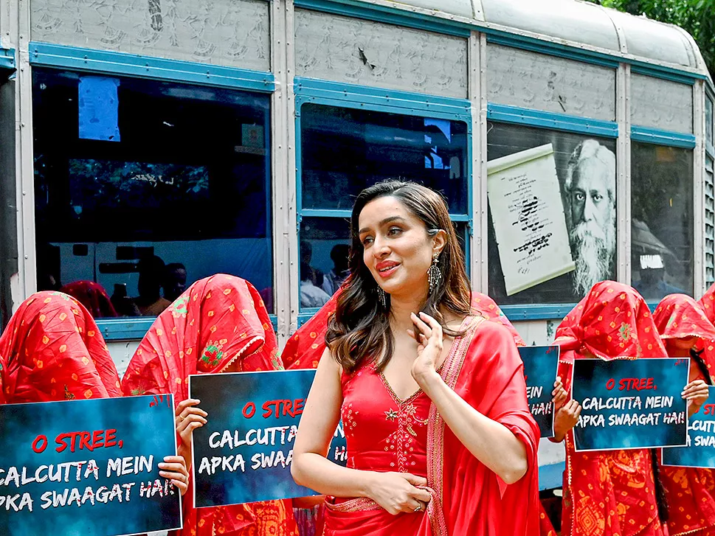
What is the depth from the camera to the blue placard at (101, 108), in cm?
396.9
